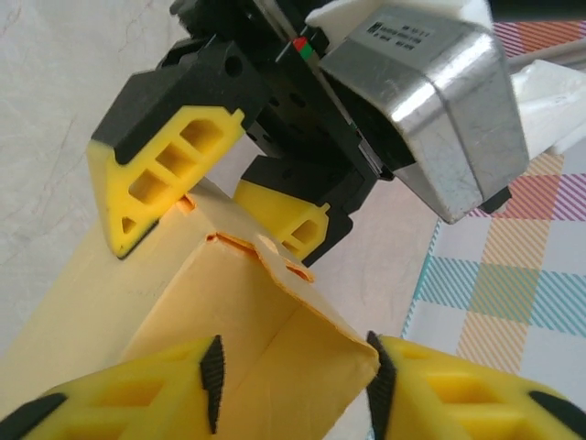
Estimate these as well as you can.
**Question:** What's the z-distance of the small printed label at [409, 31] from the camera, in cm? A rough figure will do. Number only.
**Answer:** 7

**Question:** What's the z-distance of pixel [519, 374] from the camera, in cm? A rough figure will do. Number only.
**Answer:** 49

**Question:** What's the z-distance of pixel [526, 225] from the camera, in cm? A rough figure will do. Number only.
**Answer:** 59

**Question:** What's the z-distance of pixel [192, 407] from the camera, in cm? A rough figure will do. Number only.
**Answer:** 7

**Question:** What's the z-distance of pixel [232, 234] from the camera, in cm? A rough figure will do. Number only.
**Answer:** 10

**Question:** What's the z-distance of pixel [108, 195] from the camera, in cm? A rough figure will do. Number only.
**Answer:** 11

